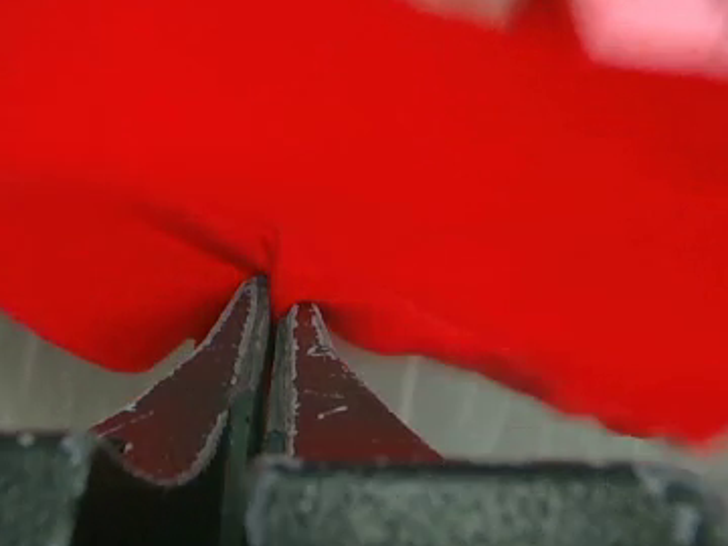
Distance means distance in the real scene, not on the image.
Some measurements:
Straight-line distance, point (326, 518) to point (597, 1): 0.826 m.
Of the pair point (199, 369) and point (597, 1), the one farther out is point (597, 1).
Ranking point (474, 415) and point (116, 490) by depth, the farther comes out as point (474, 415).
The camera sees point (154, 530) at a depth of 0.047 m.
